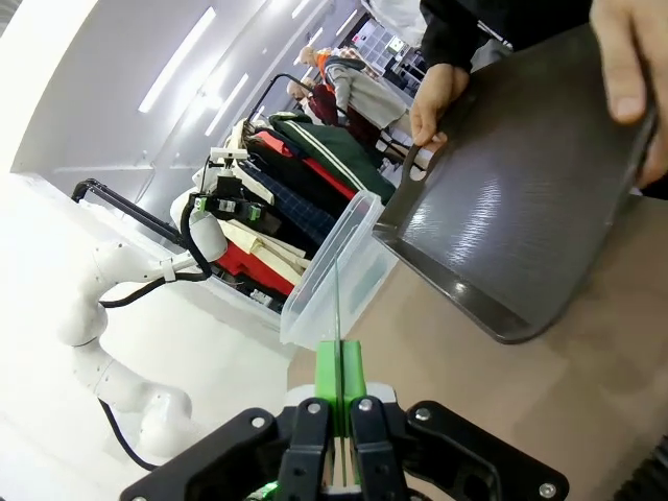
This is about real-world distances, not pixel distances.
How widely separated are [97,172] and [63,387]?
1878mm

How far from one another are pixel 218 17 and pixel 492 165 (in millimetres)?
3878

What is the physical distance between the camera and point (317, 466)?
8.2 centimetres

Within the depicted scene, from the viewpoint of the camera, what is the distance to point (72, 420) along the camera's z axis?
1817 millimetres

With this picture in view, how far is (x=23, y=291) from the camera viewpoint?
1.656m

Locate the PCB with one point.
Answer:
(337,310)

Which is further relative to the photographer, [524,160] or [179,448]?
[179,448]

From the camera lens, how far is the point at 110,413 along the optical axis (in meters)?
0.806

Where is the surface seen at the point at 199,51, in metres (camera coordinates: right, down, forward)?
(-1.384, -2.122, 3.298)

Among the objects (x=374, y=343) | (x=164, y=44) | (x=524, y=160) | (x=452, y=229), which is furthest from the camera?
(x=164, y=44)

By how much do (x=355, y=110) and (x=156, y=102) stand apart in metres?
1.915

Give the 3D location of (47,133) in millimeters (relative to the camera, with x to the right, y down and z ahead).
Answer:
(-1811, -790, 1786)

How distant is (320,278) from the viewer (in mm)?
826

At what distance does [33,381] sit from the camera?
176.0 centimetres

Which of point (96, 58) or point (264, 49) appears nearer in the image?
point (96, 58)

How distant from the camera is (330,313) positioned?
671 millimetres

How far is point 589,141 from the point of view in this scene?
0.696ft

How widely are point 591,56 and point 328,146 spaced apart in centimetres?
155.9
